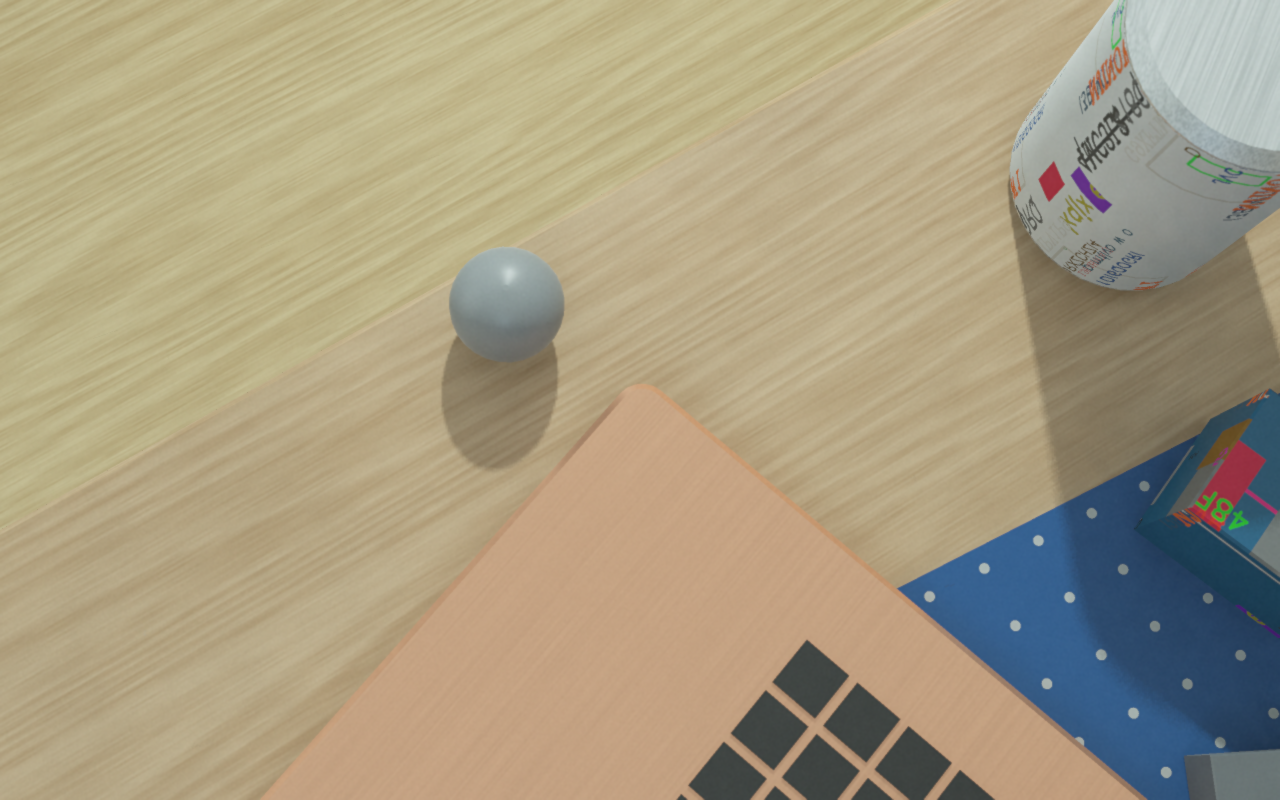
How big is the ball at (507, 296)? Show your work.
Actual size ≈ 3.3 cm
Edges: (507, 247), (507, 361)
Size in pixels = 361 - 247 = 114 px
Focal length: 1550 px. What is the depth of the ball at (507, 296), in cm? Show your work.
Depth = focal length × actual size / size in pixels = 1550 × 3.3 / 114 = 44.9 cm
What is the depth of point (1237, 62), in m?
0.396
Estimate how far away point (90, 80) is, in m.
1.302
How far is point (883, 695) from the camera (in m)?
0.450
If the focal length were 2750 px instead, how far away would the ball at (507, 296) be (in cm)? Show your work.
Depth = focal length × actual size / size in pixels = 2750 × 3.3 / 114 = 79.6 cm
